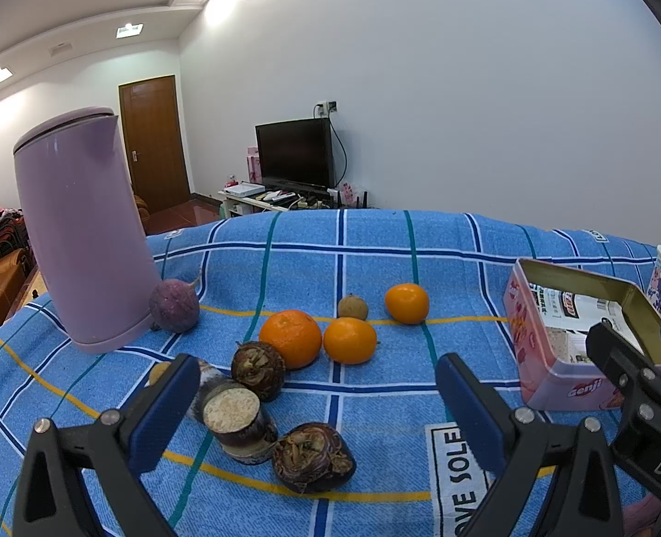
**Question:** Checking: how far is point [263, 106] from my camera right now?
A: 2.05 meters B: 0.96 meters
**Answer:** A

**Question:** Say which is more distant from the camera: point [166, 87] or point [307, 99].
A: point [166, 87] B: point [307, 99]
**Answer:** A

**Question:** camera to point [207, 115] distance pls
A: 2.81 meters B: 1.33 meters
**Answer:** A

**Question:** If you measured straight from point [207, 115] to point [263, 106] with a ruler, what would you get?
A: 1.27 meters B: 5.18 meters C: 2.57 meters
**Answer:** A

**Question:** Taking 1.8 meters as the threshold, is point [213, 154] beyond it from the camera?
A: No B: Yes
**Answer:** B

